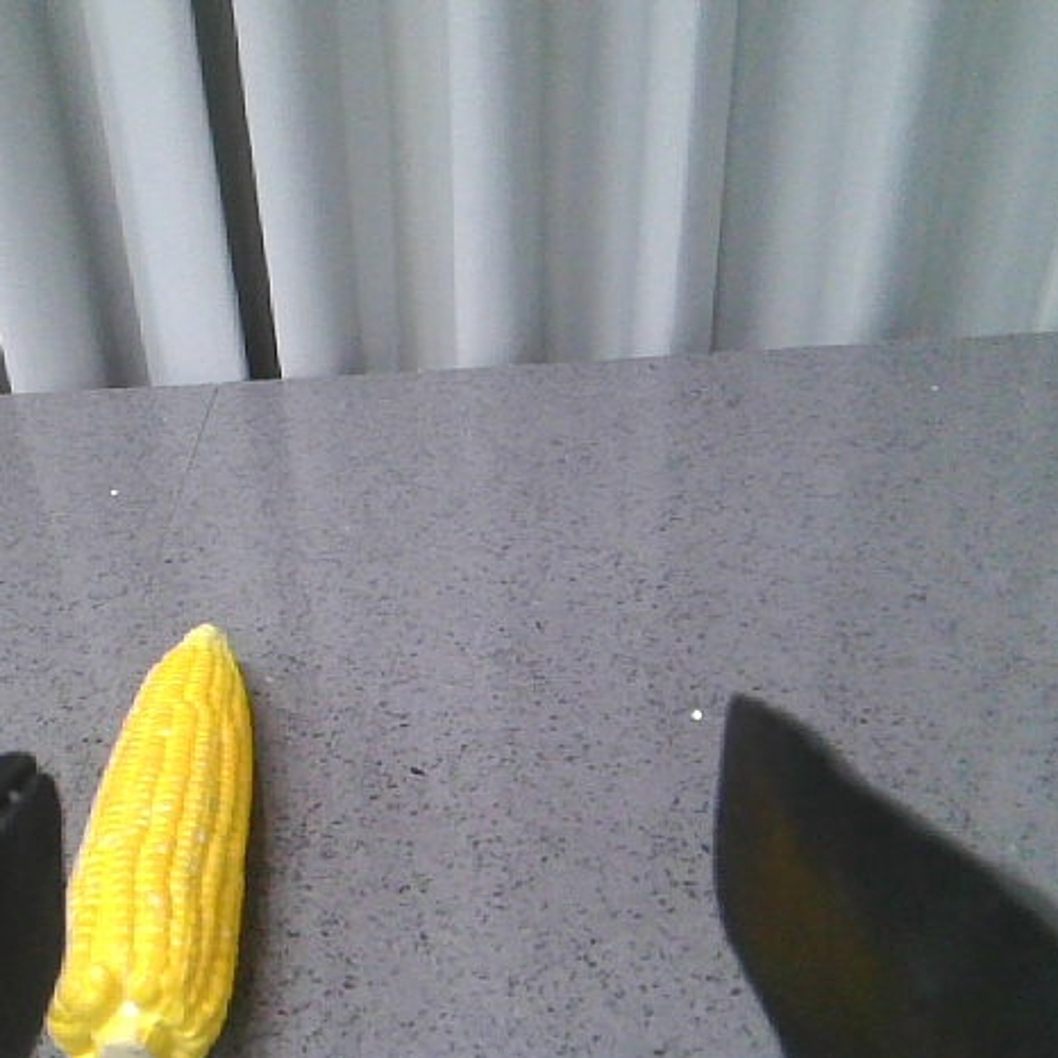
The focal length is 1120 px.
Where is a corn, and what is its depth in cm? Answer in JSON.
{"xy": [141, 997], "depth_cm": 28.1}
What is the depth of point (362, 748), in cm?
41.1
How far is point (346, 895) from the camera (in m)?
0.354
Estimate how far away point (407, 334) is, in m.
0.717
